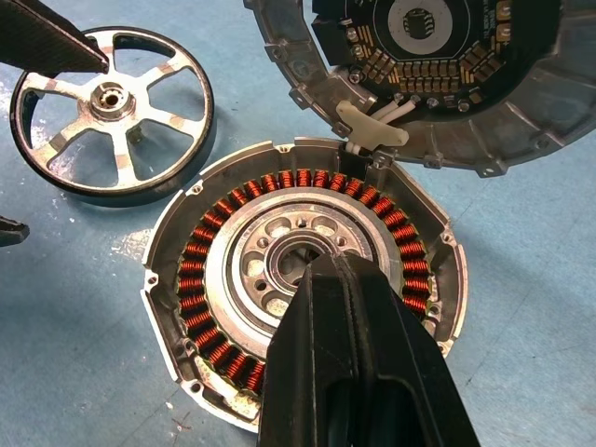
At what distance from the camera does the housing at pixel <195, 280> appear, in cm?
11.7 cm.
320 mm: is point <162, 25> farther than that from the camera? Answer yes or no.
No.
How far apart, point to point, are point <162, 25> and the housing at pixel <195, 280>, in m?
0.201 m.
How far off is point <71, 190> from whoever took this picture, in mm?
152 mm.
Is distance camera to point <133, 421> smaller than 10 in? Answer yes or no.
Yes.
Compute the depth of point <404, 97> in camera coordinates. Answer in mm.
109 mm.
